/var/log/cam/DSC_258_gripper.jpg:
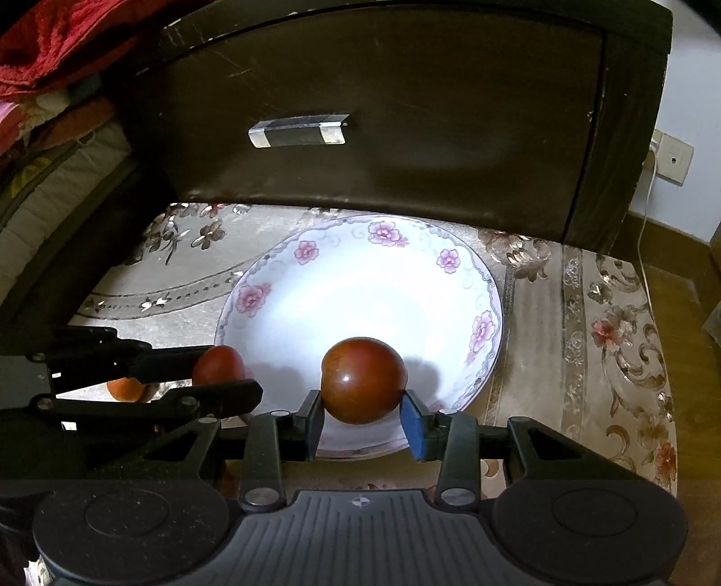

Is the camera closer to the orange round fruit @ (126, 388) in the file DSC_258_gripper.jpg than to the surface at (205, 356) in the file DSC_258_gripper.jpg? no
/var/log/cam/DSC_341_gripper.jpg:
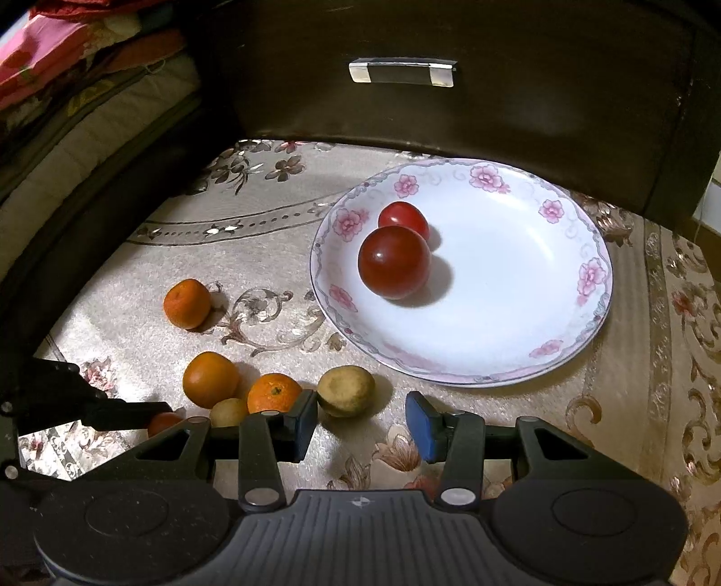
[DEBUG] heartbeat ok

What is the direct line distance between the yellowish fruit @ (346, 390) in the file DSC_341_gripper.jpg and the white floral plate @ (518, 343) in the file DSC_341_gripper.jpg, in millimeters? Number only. 93
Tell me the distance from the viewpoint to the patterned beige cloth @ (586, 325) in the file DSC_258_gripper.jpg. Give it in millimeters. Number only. 201
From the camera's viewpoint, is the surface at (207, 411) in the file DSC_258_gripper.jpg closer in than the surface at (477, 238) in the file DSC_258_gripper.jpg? yes
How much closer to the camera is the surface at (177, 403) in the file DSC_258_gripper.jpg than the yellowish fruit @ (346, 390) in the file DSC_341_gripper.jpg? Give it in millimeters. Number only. 28
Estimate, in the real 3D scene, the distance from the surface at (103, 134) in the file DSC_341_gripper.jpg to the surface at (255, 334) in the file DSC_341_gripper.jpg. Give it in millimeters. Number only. 305
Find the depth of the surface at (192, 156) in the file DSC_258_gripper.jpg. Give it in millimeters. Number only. 310
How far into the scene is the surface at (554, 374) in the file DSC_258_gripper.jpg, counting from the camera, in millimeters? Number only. 186
